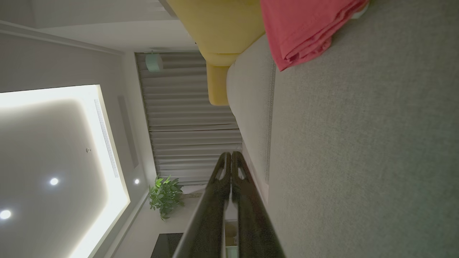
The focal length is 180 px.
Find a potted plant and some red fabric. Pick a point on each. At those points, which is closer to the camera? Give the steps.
Potted plant: at (165, 194), depth ≈ 348.9 cm
Red fabric: at (303, 22), depth ≈ 15.3 cm
Depths: 15.3 < 348.9
Closer to the camera: red fabric
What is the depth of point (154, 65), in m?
2.966
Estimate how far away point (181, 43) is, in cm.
260.7
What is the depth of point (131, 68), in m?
3.398
